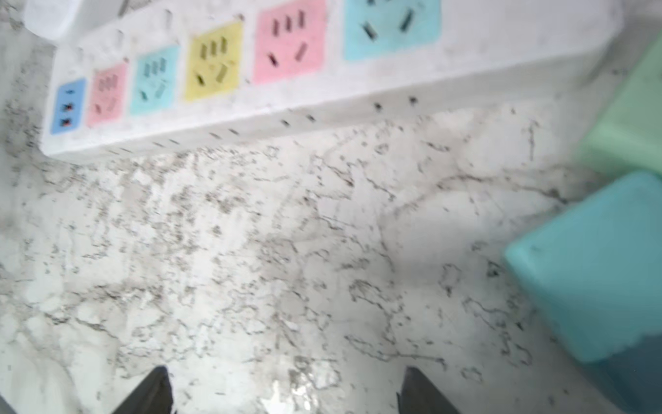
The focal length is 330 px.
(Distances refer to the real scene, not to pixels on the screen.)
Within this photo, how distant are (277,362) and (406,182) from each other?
9.8 centimetres

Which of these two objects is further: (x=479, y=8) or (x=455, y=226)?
(x=455, y=226)

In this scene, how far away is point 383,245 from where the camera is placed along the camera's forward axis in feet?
0.48

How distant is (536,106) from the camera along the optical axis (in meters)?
0.13

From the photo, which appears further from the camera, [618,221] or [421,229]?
[421,229]

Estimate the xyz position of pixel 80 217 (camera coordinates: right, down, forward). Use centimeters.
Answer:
(-19.5, 0.7, 23.2)

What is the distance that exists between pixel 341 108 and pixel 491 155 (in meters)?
0.06

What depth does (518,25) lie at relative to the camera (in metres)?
0.11

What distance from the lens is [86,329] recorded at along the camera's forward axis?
208mm

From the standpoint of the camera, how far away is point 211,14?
0.537ft

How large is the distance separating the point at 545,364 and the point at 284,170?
128 mm

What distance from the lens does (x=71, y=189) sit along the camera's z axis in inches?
9.56

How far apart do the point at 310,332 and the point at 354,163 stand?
76 millimetres

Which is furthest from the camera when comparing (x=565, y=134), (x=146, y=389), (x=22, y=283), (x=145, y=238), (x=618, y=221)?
(x=22, y=283)

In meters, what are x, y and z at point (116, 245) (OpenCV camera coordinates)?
(-0.150, 0.025, 0.211)

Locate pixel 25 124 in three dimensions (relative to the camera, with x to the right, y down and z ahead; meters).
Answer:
(-0.308, -0.078, 0.292)

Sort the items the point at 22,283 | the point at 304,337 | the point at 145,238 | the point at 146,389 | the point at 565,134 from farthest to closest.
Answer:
1. the point at 22,283
2. the point at 145,238
3. the point at 304,337
4. the point at 565,134
5. the point at 146,389

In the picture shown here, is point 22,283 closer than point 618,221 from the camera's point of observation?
No

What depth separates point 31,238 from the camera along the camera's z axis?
0.830ft

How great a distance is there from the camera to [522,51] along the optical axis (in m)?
0.11

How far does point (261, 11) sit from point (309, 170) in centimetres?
7.3

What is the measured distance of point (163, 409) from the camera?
8.4 centimetres

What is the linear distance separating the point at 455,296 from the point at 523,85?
7.4cm
